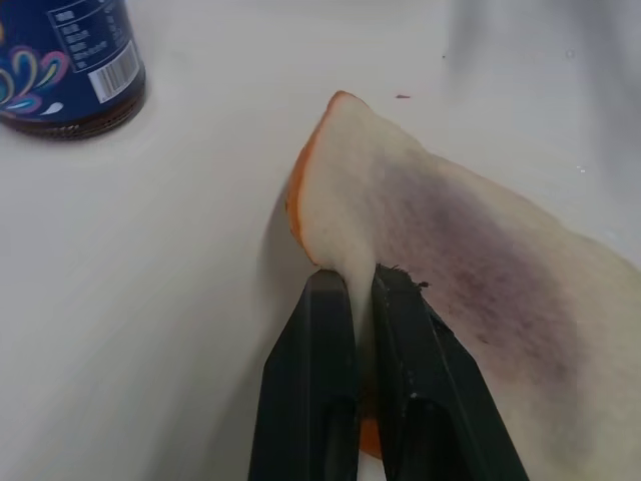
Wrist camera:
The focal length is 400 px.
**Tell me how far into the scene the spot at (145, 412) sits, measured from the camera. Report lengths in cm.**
10.3 cm.

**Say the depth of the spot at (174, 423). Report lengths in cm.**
10.3 cm.

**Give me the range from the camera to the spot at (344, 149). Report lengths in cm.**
12.6 cm.

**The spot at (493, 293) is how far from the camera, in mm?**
112 mm.

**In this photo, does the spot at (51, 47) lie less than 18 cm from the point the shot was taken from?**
Yes.

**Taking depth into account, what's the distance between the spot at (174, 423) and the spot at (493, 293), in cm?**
9.4 cm.

